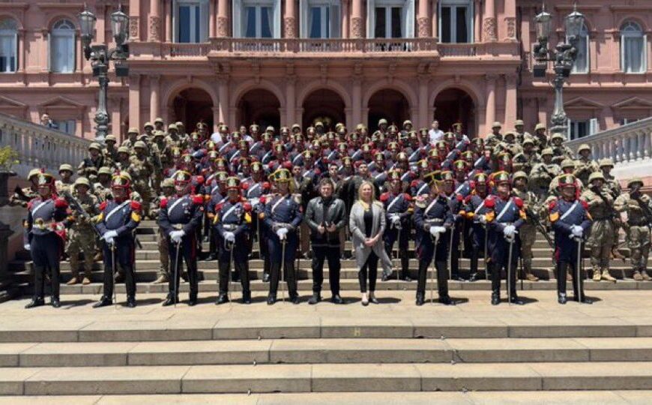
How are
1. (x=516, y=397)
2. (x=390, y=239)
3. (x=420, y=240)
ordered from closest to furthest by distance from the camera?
(x=516, y=397) → (x=420, y=240) → (x=390, y=239)

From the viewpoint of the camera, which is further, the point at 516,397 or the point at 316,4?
the point at 316,4

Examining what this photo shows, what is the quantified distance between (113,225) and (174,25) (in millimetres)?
22363

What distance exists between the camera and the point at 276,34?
29.0 meters

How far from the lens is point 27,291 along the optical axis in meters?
10.9

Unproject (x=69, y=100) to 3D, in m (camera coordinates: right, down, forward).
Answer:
(-14.41, -5.70, 32.12)

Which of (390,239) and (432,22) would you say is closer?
(390,239)

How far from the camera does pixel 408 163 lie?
1386 centimetres

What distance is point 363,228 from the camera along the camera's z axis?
30.7 ft

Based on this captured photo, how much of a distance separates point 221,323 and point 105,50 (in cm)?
1232

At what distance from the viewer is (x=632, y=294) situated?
34.8 ft

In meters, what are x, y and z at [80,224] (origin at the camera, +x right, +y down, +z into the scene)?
(-4.62, 0.42, 10.77)

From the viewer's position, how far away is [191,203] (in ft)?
31.7

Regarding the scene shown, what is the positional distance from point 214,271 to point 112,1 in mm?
25812

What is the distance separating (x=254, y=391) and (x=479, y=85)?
2479 centimetres

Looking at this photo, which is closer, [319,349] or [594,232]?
[319,349]

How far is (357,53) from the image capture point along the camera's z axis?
90.2ft

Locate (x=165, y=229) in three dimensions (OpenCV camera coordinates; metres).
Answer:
(-2.68, 0.46, 9.58)

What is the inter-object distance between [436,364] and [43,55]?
32.2m

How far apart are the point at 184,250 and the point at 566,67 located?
12.7 metres

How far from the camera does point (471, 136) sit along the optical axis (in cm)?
3038

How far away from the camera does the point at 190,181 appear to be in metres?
10.2

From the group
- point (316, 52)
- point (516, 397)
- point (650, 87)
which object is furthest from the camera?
point (650, 87)
